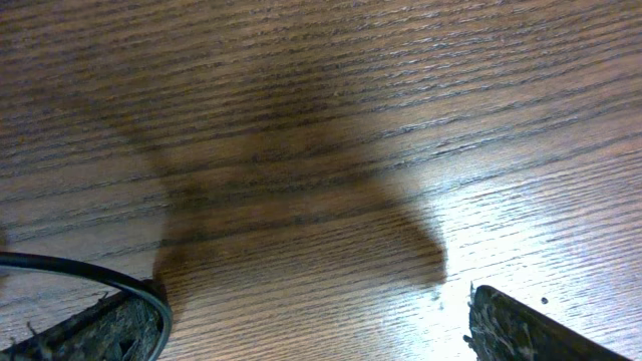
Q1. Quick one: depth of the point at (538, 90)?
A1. 94 mm.

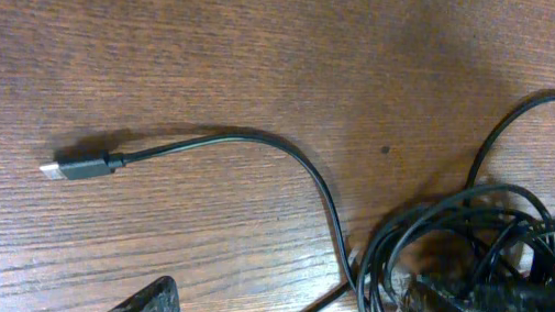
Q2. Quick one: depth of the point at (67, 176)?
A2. 137 mm.

